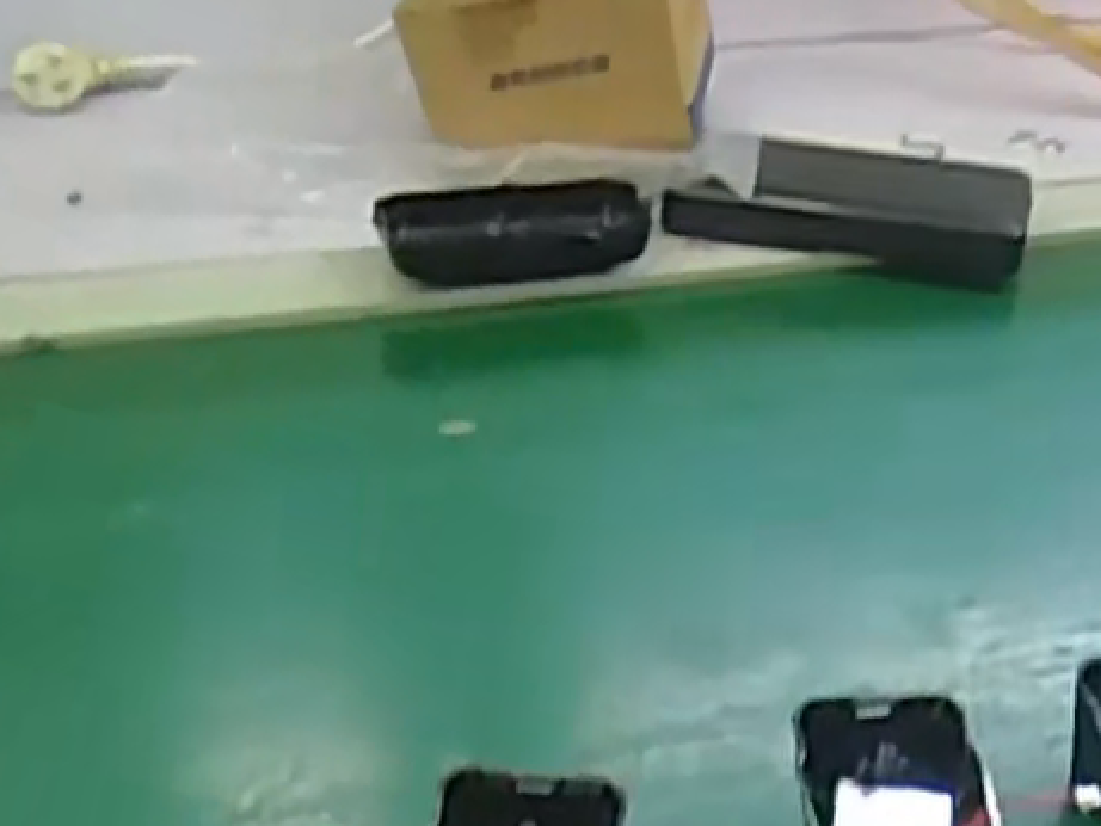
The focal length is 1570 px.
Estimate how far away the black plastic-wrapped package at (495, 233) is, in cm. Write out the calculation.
Endpoints: (383, 242), (651, 220)
True span ~ 11.1 cm
Span in pixels = sqrt((651 - 383)**2 + (242 - 220)**2) = 269 px
Depth = focal length * true span / span in pixels = 1570 * 11.1 / 269 = 64.8 cm
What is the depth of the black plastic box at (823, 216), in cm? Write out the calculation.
Endpoints: (665, 191), (1023, 247)
True span ~ 16.0 cm
Span in pixels = sqrt((1023 - 665)**2 + (247 - 191)**2) = 362 px
Depth = focal length * true span / span in pixels = 1570 * 16.0 / 362 = 69.4 cm
